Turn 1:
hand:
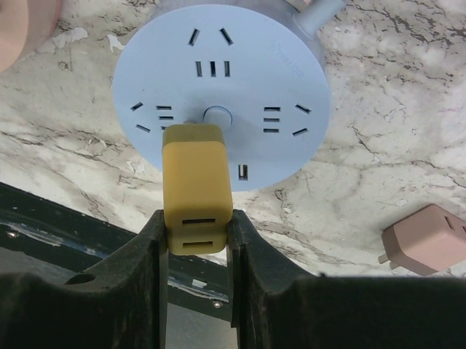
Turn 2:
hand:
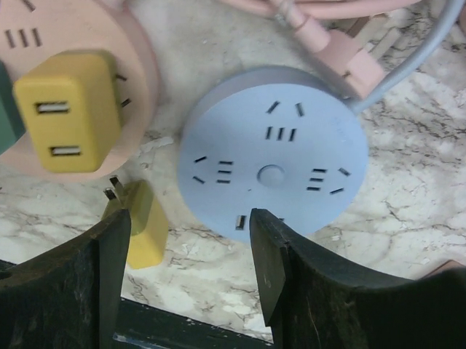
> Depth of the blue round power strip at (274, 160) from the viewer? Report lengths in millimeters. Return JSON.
{"answer_mm": 178}
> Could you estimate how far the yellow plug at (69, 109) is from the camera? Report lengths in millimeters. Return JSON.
{"answer_mm": 108}
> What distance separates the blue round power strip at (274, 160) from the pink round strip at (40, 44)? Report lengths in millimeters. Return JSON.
{"answer_mm": 129}
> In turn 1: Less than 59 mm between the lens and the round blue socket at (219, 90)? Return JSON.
{"answer": false}
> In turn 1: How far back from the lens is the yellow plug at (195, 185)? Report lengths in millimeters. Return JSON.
{"answer_mm": 120}
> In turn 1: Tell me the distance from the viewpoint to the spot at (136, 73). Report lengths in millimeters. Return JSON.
{"answer_mm": 144}
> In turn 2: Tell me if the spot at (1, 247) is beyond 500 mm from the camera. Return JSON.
{"answer": false}
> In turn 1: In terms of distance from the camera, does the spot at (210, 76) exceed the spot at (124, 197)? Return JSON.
{"answer": false}
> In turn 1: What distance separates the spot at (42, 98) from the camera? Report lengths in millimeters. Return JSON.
{"answer_mm": 195}
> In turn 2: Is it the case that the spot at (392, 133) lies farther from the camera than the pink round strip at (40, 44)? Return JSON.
{"answer": true}
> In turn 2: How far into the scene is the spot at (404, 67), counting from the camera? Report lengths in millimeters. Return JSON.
{"answer_mm": 164}
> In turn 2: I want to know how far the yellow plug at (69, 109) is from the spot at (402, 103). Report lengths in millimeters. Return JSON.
{"answer_mm": 181}
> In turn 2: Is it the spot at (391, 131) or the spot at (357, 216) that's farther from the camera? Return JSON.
{"answer": "spot at (357, 216)"}
